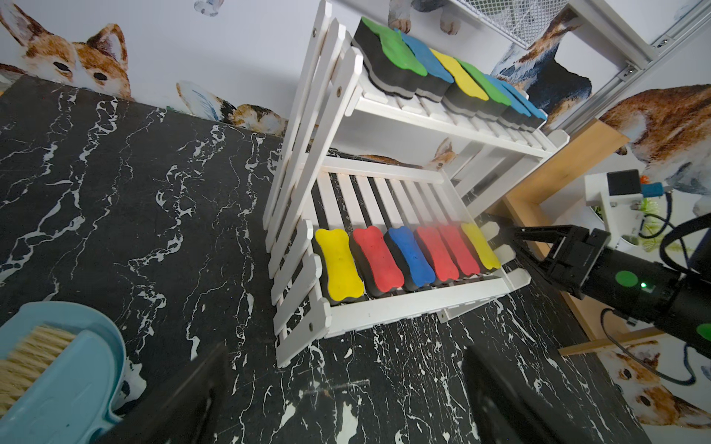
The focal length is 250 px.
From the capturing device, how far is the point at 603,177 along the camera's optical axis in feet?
1.003

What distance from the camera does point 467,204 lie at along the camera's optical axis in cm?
41.5

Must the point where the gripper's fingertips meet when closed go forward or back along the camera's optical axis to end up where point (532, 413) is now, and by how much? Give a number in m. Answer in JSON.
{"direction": "back", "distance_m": 0.034}

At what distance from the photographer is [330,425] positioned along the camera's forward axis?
0.288 meters

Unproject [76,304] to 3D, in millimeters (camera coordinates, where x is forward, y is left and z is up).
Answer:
(247, 270, -82)

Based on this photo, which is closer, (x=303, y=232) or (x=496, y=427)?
(x=496, y=427)

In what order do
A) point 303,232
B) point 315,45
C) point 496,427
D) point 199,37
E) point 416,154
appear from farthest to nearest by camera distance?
point 416,154
point 199,37
point 303,232
point 315,45
point 496,427

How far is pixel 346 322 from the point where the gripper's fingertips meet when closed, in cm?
12.7

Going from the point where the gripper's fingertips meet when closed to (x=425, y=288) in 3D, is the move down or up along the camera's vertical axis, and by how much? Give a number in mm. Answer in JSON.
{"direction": "down", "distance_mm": 25}

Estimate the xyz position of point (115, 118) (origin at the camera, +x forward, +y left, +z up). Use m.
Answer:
(0.403, 0.378, 0.151)

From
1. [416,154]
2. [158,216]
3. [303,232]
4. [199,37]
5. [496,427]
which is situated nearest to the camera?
[496,427]

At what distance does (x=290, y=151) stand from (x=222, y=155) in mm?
272

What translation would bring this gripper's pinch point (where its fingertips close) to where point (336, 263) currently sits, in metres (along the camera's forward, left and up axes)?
(0.148, 0.011, 0.008)

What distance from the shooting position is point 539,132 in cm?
30.0

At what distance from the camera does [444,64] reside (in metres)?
0.219

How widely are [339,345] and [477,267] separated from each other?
211 mm

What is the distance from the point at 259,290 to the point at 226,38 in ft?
1.256

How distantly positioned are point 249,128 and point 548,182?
760 mm

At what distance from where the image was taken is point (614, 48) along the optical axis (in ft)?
1.803

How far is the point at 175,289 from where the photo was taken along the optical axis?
0.996 ft

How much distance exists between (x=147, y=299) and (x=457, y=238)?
0.395m

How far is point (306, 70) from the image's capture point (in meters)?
0.195

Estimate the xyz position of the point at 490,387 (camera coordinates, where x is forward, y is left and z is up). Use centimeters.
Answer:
(7.4, -4.3, -4.8)

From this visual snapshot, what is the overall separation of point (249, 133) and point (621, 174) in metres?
0.580

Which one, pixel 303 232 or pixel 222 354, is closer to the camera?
pixel 222 354

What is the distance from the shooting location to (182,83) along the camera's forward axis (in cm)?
45.0
